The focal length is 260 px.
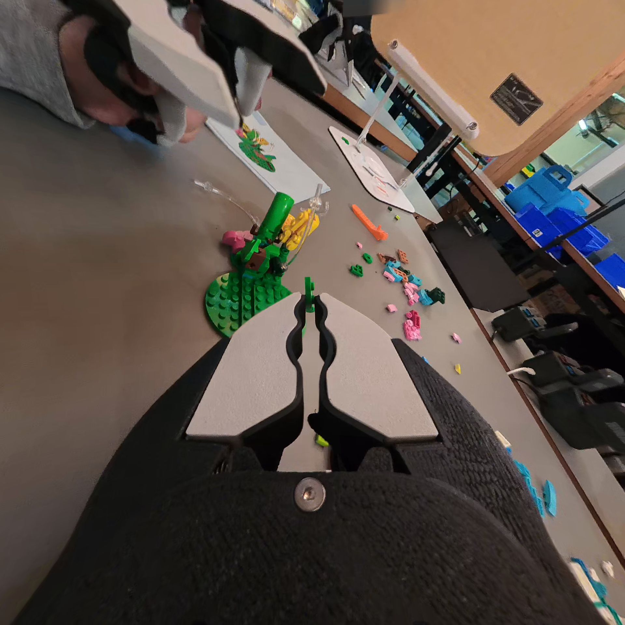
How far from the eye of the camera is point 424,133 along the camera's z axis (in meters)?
2.099

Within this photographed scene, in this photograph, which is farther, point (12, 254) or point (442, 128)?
point (442, 128)

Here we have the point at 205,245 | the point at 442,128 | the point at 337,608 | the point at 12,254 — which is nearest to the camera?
the point at 337,608

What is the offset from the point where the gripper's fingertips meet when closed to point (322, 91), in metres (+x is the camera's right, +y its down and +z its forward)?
(0.007, -0.137, 0.028)

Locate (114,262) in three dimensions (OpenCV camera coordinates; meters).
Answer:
(-0.120, -0.030, 0.160)

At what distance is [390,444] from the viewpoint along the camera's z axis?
0.205ft

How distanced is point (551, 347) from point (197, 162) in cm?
182.8

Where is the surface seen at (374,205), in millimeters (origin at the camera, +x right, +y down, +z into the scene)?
(111, -192, 470)

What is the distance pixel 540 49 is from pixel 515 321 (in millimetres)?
416

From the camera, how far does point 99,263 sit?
0.507ft

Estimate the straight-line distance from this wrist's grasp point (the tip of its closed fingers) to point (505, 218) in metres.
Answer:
1.916

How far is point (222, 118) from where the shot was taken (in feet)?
0.416

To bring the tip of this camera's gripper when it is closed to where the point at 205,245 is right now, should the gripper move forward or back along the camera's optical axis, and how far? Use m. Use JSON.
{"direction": "forward", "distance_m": 0.062}

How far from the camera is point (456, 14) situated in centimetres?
41.5

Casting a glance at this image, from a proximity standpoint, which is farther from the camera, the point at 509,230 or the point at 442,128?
the point at 509,230

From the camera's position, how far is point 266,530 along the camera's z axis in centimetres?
4.5

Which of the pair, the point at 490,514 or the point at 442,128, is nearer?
the point at 490,514

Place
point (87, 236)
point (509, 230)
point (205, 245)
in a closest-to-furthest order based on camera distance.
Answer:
point (87, 236) → point (205, 245) → point (509, 230)

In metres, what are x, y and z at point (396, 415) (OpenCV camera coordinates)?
(0.022, 0.027, 0.069)

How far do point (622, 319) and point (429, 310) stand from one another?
1.481 metres

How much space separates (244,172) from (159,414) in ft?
0.952

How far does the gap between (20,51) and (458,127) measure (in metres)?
0.538

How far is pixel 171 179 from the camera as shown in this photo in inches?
8.82

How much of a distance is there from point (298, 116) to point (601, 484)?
30.04 inches

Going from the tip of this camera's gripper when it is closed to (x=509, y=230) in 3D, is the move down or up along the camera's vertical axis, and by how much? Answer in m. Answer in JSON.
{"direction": "up", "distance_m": 0.473}

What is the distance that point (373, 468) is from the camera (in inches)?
2.24

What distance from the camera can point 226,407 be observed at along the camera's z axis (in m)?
0.071
